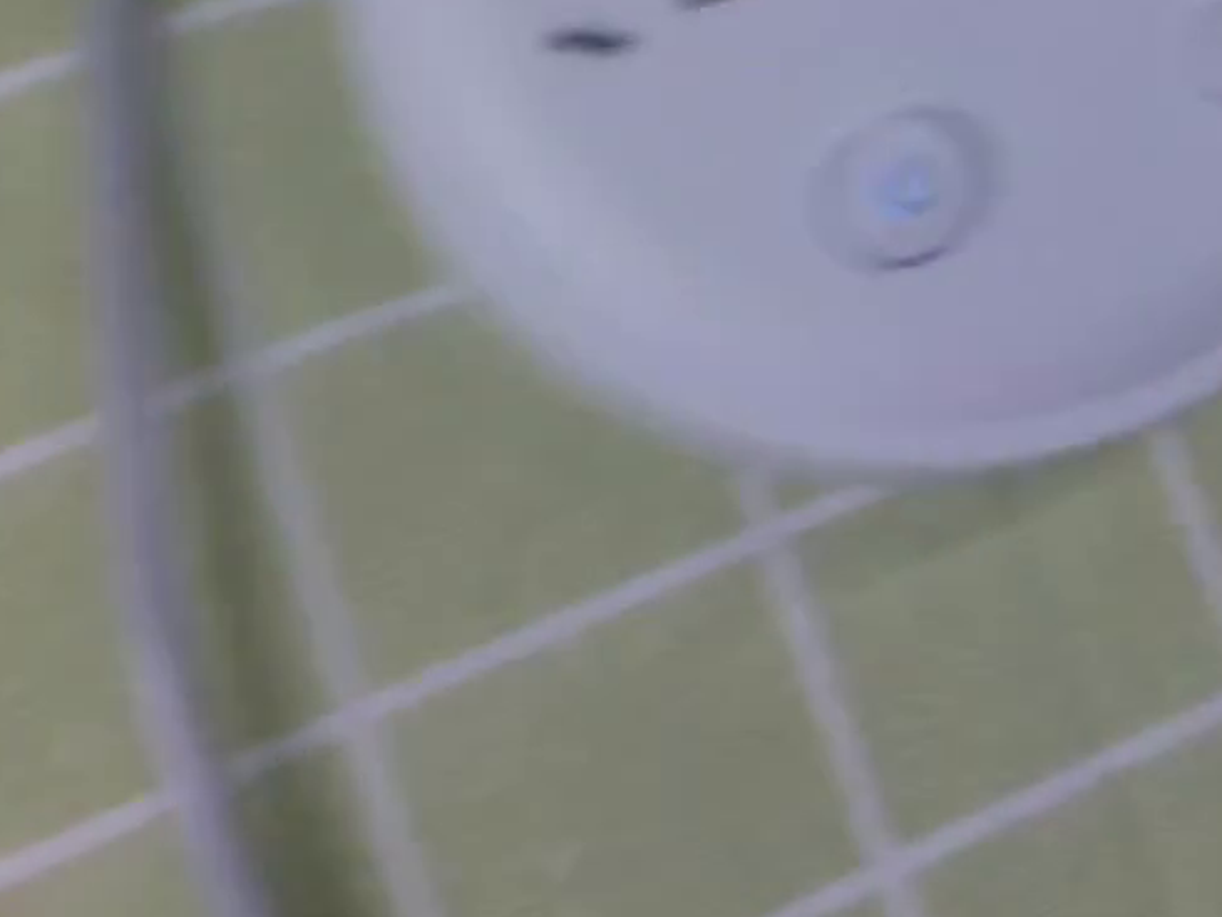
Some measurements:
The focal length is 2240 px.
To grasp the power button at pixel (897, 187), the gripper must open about 1.8 cm.
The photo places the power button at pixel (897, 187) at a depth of 23.9 cm.
